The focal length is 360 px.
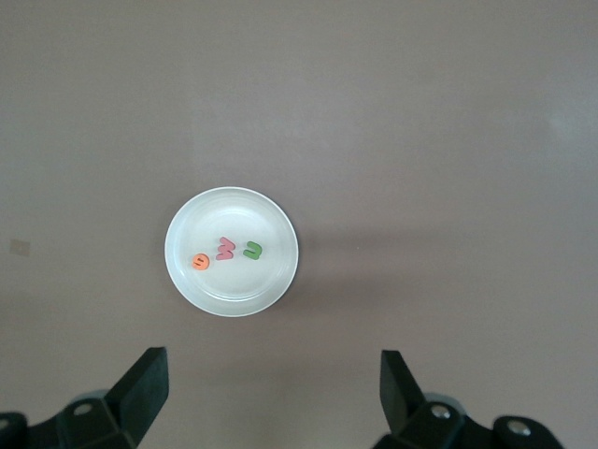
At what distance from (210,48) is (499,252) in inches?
21.14

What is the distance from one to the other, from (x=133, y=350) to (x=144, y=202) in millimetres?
241

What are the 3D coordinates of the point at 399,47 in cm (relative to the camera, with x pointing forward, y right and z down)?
(52.6, 14.3, -26.1)

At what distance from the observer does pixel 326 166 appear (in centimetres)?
54.7

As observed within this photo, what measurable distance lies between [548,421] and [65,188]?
85.7 cm

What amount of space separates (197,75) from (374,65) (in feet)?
0.853

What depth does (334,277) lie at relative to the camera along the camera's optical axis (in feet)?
1.864

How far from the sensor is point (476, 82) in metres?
0.533

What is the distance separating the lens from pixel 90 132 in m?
0.537

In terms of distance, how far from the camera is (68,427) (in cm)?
9.9

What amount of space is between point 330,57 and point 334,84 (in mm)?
39

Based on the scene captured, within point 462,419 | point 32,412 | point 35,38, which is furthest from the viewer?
point 32,412

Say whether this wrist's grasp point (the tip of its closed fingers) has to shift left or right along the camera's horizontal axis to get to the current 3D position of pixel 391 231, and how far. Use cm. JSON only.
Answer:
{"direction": "right", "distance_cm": 15.1}

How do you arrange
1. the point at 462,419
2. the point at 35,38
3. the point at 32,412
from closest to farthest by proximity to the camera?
the point at 462,419 → the point at 35,38 → the point at 32,412

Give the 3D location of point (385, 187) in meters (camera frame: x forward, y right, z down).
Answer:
(0.552, 0.128, -0.059)

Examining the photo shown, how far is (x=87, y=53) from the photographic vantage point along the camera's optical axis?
1.717 feet

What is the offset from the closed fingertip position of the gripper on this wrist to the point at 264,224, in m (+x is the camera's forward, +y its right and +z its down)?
(0.389, -0.045, -0.063)

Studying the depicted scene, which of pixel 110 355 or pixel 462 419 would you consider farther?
pixel 110 355

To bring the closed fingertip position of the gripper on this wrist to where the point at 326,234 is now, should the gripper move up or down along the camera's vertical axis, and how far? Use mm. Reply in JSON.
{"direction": "up", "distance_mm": 47}

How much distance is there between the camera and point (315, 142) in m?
0.543

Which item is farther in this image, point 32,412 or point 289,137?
point 32,412

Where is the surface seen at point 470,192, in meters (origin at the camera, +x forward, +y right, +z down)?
(0.553, 0.260, -0.052)

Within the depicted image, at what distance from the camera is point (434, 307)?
574mm

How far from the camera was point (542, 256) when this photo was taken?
566 millimetres

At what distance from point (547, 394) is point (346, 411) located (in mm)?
331

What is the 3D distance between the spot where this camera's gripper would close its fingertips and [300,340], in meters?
0.434

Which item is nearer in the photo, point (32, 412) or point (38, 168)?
point (38, 168)
